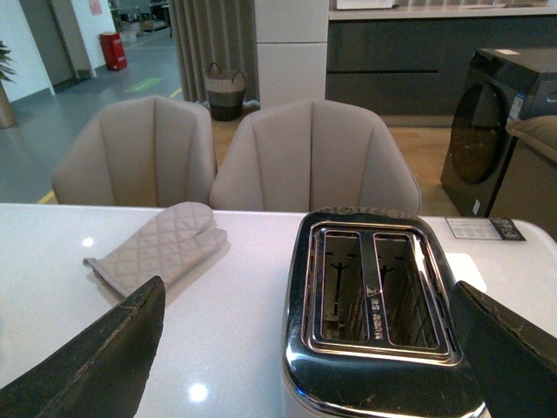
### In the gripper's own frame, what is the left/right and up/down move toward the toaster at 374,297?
3.0 inches right / 5.8 inches down

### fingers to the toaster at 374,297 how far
about 8.9 inches

